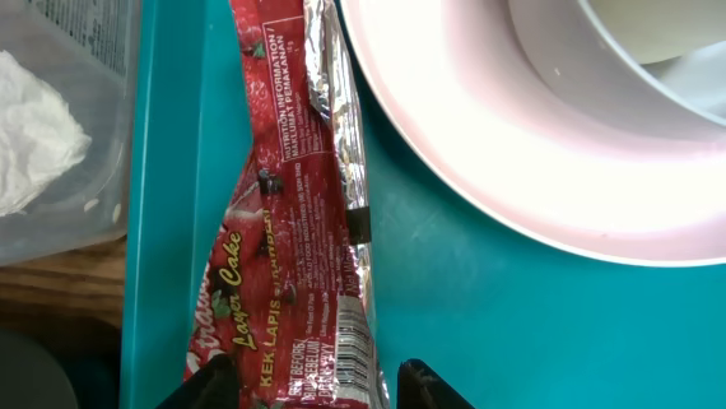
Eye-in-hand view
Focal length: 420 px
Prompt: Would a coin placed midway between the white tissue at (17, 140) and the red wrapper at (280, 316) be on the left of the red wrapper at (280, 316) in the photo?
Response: Yes.

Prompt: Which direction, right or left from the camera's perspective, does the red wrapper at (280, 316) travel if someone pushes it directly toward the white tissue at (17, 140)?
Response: Left.

